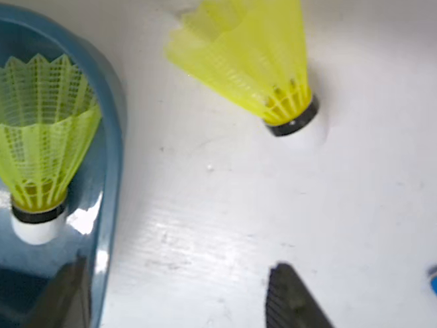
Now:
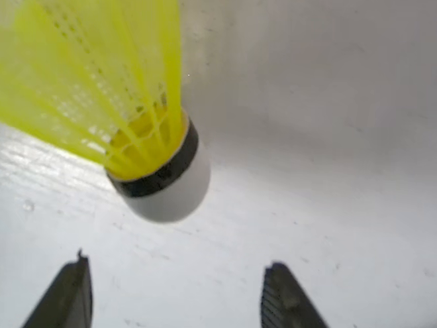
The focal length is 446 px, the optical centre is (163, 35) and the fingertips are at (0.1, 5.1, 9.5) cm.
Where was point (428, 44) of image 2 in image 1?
out of view
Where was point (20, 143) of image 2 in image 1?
[203, 125]
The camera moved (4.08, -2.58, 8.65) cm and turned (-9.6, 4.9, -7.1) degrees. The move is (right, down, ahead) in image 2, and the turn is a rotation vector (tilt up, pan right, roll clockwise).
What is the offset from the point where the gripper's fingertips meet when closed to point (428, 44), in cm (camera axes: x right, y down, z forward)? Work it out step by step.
Match in image 1: out of view, so can't triangulate
Estimated depth ≈ 12.7 cm
Right of the camera = (x − centre x) × depth ÷ focal length = (428 − 163) × 12.7 ÷ 446 = 7.5 cm
Down from the camera = (y − centre y) × depth ÷ focal length = (44 − 35) × 12.7 ÷ 446 = 0.3 cm
Offset = (right, down, depth) − fingertips = (7.5, 0.3, 12.7) − (0.1, 5.1, 9.5) = (7.4, -4.8, 3.2) cm
Would the fingertips close on that exact spot? no
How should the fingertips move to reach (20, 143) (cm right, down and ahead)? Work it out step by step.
Match in image 1: (203, 125)
Lens distortion: small
Corrected for the turn = (203, 125) rotated by (9.6, -4.9, 7.1) degrees = (158, 51)
Disparity in x = 158 − 20 = 138 px
Pixels from centre = 158 − 163 = -5 px
Depth = (focal length × move right − pixels from centre × move ahead) ÷ disparity = (446 × 4.08 − (-5) × 8.65) ÷ 138 = (1819.68 − (-43.25)) ÷ 138 = 1862.93 ÷ 138 = 13.5 cm
Right of the camera ≈ -4.3 cm
Down from the camera ≈ 3.1 cm
Offset = (right, down, depth) − fingertips = (-4.3, 3.1, 13.5) − (0.1, 5.1, 9.5) = (-4.4, -2.0, 4.0) cm
Would the fingertips close on that exact spot? no
